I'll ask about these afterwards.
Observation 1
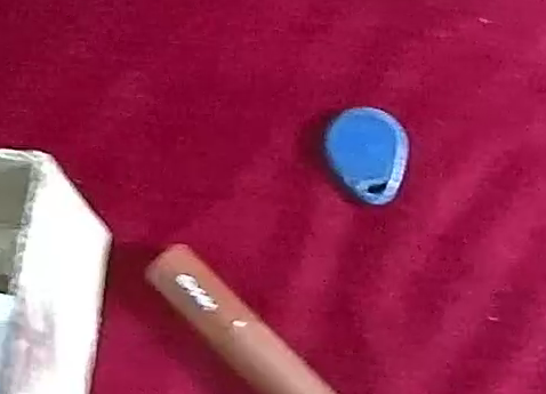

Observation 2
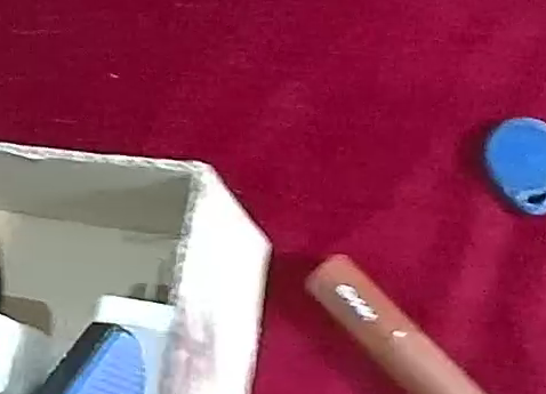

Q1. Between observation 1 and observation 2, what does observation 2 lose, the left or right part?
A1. Right

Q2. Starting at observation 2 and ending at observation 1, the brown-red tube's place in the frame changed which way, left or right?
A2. Left

